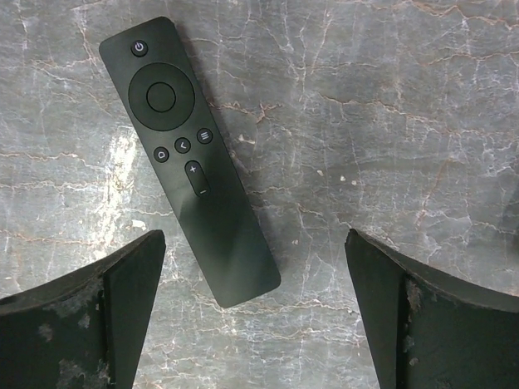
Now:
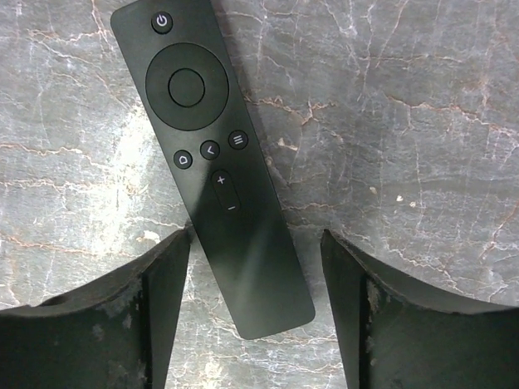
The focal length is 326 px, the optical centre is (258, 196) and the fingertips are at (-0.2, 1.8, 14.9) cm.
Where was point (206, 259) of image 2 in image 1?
[187, 241]
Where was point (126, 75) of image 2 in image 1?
[113, 91]
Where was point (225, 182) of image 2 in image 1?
[196, 171]
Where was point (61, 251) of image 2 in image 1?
[61, 243]
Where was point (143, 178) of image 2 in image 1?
[129, 174]
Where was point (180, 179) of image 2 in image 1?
[159, 171]
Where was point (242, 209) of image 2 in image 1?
[212, 192]
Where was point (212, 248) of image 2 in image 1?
[190, 228]
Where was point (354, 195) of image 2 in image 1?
[305, 178]
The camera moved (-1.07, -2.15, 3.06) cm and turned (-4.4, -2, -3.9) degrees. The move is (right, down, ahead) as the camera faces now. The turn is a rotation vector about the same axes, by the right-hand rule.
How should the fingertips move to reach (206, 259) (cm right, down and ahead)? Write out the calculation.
Same point in image 1: (187, 241)
Lens distortion: small
Corrected for the turn = (187, 241) rotated by (4.4, 2, 3.9) degrees = (197, 211)
Disparity in y = 211 - 259 = -48 px
Pixels from centre = 211 - 196 = 15 px
Depth = (focal length · move down - pixels from centre · move ahead) / disparity = (326 · (-2.15) - 15 · 3.06) / (-48) = (-700.9 - 45.9) / (-48) = -746.8 / (-48) = 15.6 cm
Right of the camera = (x - centre x) · depth / focal length = (206 - 258) · 15.6 / 326 = -2.5 cm
Down from the camera = (y - centre y) · depth / focal length = (259 - 196) · 15.6 / 326 = 3.0 cm
Offset = (right, down, depth) - fingertips = (-2.5, 3.0, 15.6) - (-0.2, 1.8, 14.9) = (-2.3, 1.2, 0.7) cm
Between the fingers? maybe
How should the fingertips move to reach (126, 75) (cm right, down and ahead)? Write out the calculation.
Same point in image 1: (113, 91)
Lens distortion: small
Corrected for the turn = (113, 91) rotated by (4.4, 2, 3.9) degrees = (131, 55)
Disparity in y = 55 - 75 = -20 px
Pixels from centre = 55 - 196 = -141 px
Depth = (focal length · move down - pixels from centre · move ahead) / disparity = (326 · (-2.15) - (-141) · 3.06) / (-20) = (-700.9 - (-431.46)) / (-20) = -269.44 / (-20) = 13.5 cm
Right of the camera = (x - centre x) · depth / focal length = (126 - 258) · 13.5 / 326 = -5.5 cm
Down from the camera = (y - centre y) · depth / focal length = (75 - 196) · 13.5 / 326 = -5.0 cm
Offset = (right, down, depth) - fingertips = (-5.5, -5.0, 13.5) - (-0.2, 1.8, 14.9) = (-5.3, -6.8, -1.4) cm
Between the fingers? no
